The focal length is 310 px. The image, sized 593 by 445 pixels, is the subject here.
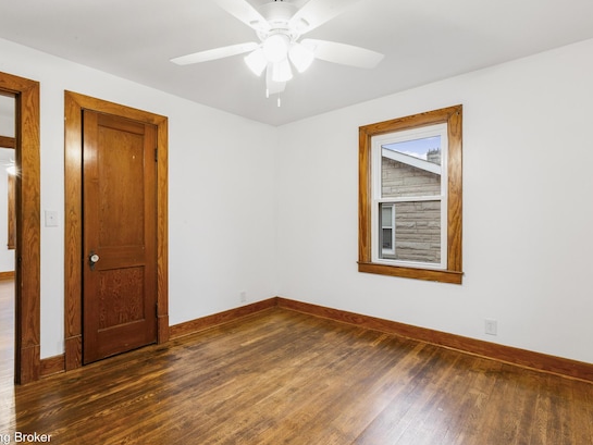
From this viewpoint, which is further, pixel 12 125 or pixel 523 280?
pixel 12 125

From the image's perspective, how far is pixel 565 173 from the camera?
263 centimetres

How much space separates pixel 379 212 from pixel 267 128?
1978 mm

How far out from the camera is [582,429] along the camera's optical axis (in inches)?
77.5

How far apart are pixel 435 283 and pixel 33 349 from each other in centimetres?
358

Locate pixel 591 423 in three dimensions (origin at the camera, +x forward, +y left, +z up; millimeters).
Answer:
(2022, -1792, -1231)

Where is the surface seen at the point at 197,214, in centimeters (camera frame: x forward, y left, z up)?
(354, 114, 9)

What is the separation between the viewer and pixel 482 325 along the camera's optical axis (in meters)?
2.97

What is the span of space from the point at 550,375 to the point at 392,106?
2815mm

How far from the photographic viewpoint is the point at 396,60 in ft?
8.90

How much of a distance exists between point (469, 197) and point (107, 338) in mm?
3596

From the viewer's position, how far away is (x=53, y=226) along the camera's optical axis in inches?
96.9

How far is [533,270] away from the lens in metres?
2.75

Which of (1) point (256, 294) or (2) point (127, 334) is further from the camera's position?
(1) point (256, 294)

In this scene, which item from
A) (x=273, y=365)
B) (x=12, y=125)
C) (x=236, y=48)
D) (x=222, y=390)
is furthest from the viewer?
(x=12, y=125)

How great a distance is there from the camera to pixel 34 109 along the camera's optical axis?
2353 mm

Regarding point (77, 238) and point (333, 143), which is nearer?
point (77, 238)

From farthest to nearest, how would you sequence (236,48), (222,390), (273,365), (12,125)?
(12,125) → (273,365) → (222,390) → (236,48)

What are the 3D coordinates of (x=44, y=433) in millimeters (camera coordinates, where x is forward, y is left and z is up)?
(1732, 1476, -1234)

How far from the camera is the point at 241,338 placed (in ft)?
10.8

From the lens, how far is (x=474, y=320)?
9.88 feet

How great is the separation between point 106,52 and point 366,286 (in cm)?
339

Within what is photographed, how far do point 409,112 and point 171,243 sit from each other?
287cm
